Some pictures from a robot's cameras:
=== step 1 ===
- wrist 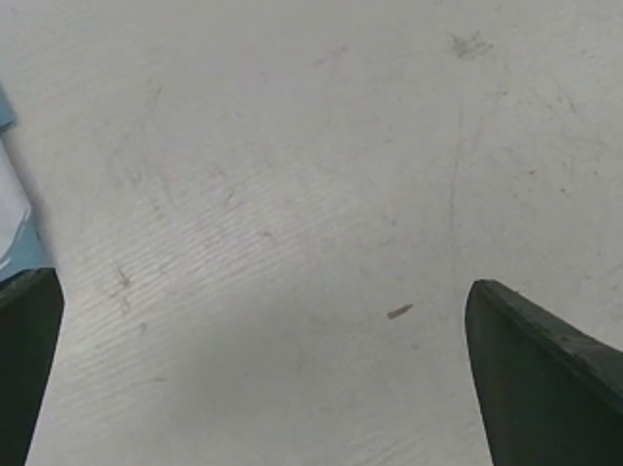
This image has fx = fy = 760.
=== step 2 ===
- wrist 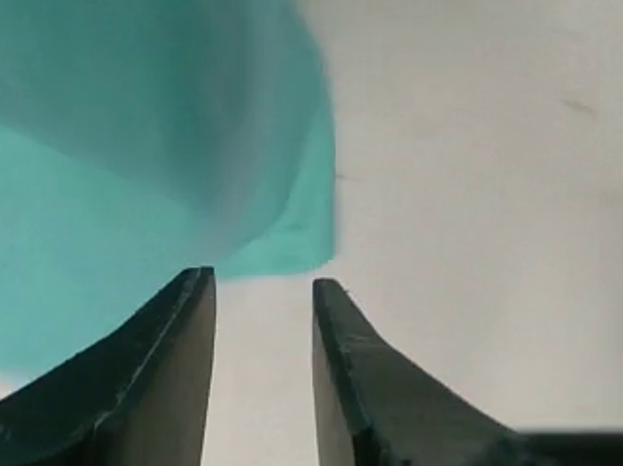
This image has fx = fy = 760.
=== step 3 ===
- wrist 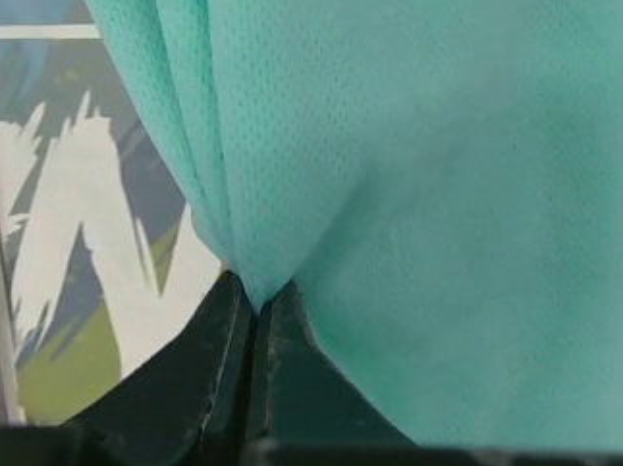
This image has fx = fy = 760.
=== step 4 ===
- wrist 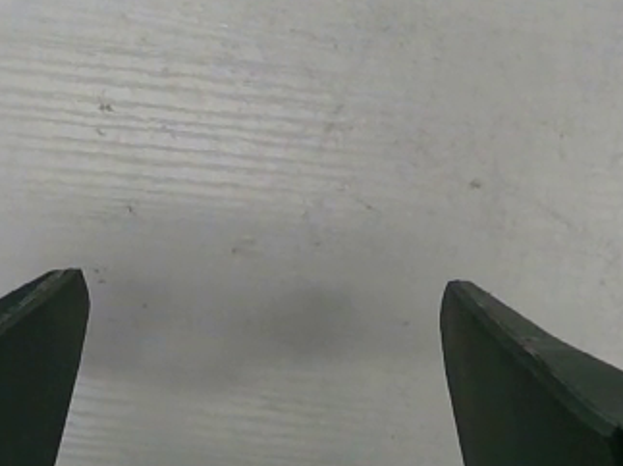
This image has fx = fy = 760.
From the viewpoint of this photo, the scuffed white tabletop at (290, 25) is 217 mm away.
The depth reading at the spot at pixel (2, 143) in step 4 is 203 mm.
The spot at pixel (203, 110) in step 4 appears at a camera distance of 213 mm.
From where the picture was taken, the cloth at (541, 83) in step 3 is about 175 mm away.
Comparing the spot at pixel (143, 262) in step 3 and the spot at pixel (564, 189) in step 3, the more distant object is the spot at pixel (143, 262) in step 3.
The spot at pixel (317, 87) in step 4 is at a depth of 219 mm.
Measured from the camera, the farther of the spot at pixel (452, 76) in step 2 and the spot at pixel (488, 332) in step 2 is the spot at pixel (488, 332) in step 2.
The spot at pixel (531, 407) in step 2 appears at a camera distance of 306 mm.
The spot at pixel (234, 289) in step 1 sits 341 mm from the camera.
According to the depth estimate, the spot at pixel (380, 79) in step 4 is 223 mm from the camera.
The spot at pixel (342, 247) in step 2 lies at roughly 258 mm from the camera.
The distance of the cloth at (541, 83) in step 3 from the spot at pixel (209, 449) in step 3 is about 134 mm.
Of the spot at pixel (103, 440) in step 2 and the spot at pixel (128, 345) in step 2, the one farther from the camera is the spot at pixel (128, 345) in step 2.
